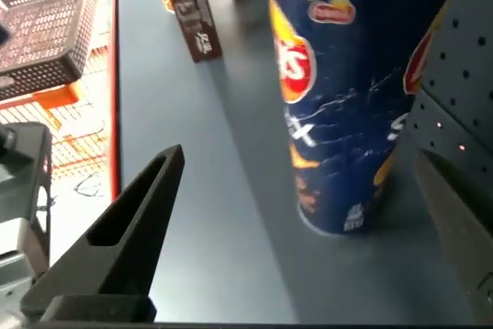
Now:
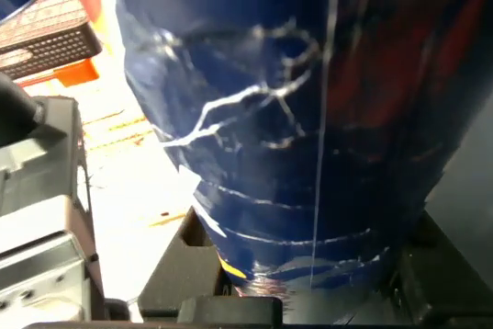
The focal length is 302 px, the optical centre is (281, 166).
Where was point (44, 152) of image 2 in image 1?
[10, 176]
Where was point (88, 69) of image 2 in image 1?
[68, 93]
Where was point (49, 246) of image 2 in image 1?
[3, 263]
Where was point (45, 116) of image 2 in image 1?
[15, 142]
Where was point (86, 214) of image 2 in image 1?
[43, 234]
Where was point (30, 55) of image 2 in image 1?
[13, 81]
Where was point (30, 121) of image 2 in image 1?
[1, 148]
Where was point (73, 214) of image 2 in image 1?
[28, 235]
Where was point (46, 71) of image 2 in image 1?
[27, 94]
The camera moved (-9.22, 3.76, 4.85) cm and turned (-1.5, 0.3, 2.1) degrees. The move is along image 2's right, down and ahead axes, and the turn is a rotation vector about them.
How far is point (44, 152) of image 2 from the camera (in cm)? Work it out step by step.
In image 1: (10, 176)
Lens distortion: small
Corrected for the turn = (10, 176) rotated by (1.5, -0.3, -2.1) degrees = (8, 178)
Disparity in x = 8 - 44 = -36 px
Pixels from centre = 8 - 281 = -273 px
Depth = (focal length * move right - pixels from centre * move ahead) / disparity = (302 * (-9.22) - (-273) * 4.85) / (-36) = (-2784.44 - (-1324.05)) / (-36) = -1460.39 / (-36) = 40.6 cm
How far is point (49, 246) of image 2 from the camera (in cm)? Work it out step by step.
In image 1: (3, 263)
Lens distortion: small
Corrected for the turn = (3, 263) rotated by (1.5, -0.3, -2.1) degrees = (6, 265)
Disparity in x = 6 - 49 = -43 px
Pixels from centre = 6 - 281 = -275 px
Depth = (focal length * move right - pixels from centre * move ahead) / disparity = (302 * (-9.22) - (-275) * 4.85) / (-43) = (-2784.44 - (-1333.75)) / (-43) = -1450.69 / (-43) = 33.7 cm
